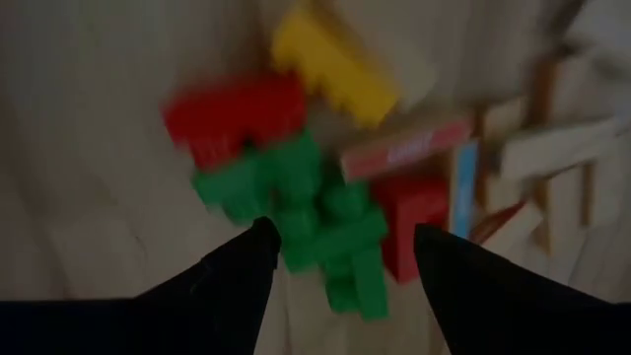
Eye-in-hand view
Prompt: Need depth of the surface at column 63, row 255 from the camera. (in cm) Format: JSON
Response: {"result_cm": 19.4}

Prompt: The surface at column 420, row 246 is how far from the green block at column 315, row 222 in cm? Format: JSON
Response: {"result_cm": 9.0}

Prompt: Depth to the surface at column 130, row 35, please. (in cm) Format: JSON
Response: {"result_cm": 15.5}

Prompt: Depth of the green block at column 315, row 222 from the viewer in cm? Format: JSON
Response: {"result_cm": 18.5}

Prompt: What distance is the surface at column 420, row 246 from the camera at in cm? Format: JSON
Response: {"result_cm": 10.1}

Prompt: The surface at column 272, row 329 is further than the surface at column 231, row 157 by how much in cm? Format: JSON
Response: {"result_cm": 9.1}

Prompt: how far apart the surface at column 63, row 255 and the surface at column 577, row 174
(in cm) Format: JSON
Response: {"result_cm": 34.3}

